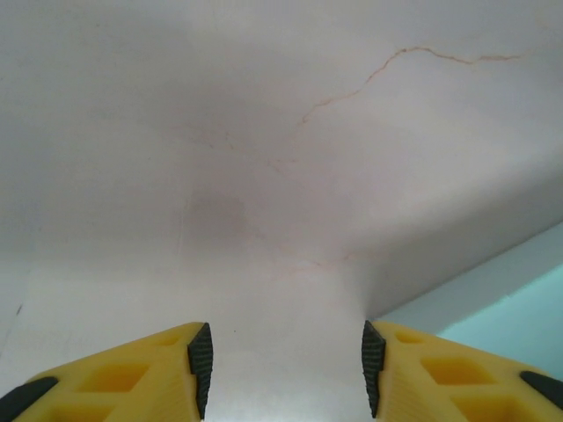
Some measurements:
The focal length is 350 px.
sensor-to-box @ (519, 317) distance	6.8in
the box @ (519, 317) → pixel (115, 306) length	7.5in
pixel (473, 112)-pixel (115, 306) closer to camera	Pixel (115, 306)
